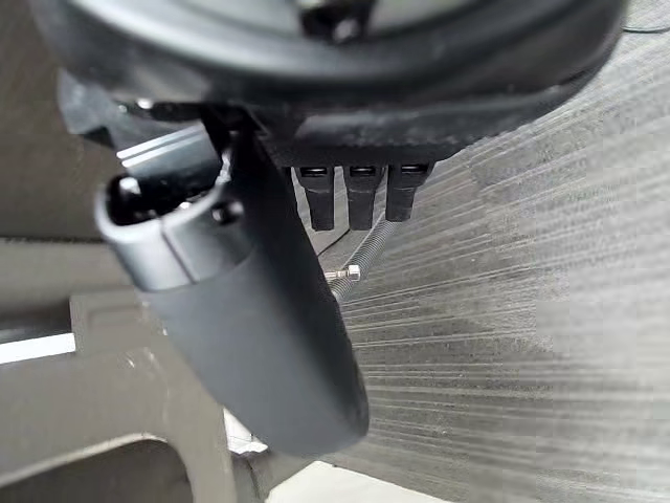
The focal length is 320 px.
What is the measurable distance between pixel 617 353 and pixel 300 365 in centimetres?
63.1

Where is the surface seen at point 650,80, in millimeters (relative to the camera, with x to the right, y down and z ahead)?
(451, -257, 445)

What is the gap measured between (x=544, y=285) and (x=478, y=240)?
139 mm

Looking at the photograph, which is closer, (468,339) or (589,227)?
(589,227)

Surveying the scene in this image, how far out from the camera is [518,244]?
1.906 feet

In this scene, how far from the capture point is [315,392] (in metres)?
0.07

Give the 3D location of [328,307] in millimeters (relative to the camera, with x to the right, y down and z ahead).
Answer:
(-3, 12, 74)

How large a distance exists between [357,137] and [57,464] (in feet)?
0.72

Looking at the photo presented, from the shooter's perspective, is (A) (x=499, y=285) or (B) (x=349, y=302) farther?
(B) (x=349, y=302)

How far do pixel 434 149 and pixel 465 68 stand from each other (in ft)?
0.17

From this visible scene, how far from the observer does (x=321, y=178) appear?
127mm

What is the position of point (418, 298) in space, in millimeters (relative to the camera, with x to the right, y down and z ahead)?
(178, 96, 729)

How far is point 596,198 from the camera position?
50.0 cm

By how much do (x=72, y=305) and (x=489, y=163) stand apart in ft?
2.12

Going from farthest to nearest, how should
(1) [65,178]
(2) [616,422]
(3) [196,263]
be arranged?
(2) [616,422] → (1) [65,178] → (3) [196,263]

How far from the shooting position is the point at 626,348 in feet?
1.59

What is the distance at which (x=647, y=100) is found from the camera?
44.9 cm

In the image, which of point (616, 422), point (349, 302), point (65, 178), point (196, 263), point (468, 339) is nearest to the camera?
point (196, 263)

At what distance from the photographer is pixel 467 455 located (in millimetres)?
672

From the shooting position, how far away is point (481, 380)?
64.4cm

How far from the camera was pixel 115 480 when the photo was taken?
0.17m

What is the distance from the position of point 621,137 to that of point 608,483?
0.56 metres

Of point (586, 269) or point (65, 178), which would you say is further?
point (586, 269)
